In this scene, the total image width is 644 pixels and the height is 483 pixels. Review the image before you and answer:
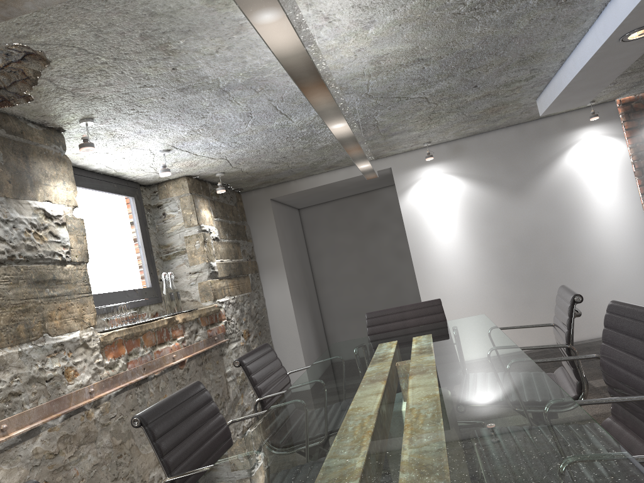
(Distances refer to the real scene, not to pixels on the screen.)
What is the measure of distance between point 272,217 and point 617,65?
3.43 meters

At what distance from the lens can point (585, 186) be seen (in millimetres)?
5283

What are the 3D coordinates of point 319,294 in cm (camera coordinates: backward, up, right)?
(-709, -67, -3)

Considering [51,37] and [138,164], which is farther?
[138,164]

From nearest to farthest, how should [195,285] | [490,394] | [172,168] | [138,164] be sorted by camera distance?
[490,394], [138,164], [172,168], [195,285]

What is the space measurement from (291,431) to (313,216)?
5.61 metres

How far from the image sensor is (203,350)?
12.7ft

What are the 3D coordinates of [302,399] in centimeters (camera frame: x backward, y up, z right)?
(-199, -56, -7)

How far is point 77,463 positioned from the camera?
2458mm

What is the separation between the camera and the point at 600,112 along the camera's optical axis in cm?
528

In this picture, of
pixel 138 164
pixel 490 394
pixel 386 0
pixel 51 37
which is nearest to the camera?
pixel 490 394

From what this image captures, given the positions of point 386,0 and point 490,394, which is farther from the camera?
point 386,0

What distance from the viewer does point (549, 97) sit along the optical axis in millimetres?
4157

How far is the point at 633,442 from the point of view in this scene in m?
1.67

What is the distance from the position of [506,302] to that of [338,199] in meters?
2.57

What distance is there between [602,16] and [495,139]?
255cm

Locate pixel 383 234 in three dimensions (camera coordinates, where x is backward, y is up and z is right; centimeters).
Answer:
(-697, 9, 77)

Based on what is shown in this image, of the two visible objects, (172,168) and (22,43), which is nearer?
(22,43)

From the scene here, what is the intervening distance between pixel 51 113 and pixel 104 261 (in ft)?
4.43

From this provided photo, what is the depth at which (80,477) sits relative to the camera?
2451 millimetres

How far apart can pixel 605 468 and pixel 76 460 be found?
2.25 metres

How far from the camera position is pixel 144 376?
3.06 metres

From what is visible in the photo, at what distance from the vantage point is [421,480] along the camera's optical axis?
1.05 metres
